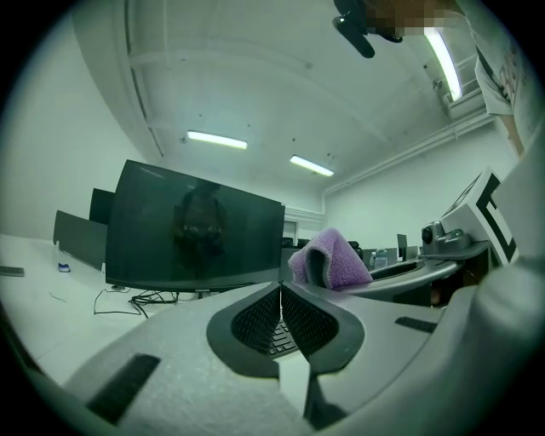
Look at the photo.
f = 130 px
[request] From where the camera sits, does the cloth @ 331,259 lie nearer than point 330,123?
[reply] Yes
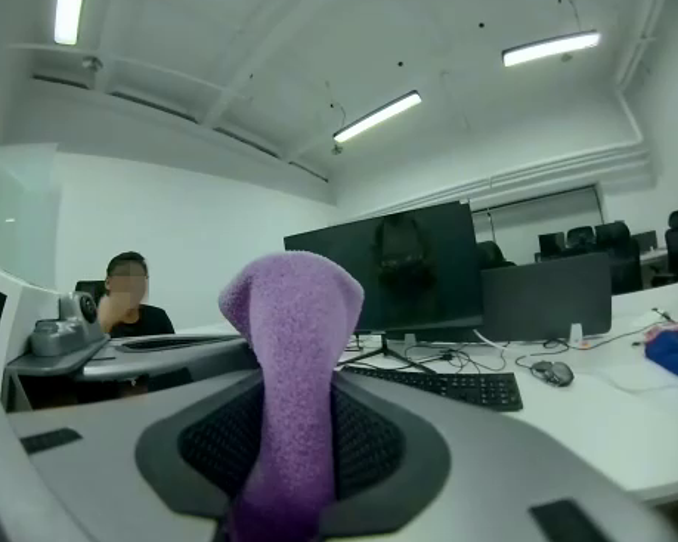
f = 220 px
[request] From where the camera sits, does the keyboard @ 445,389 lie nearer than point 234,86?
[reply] Yes
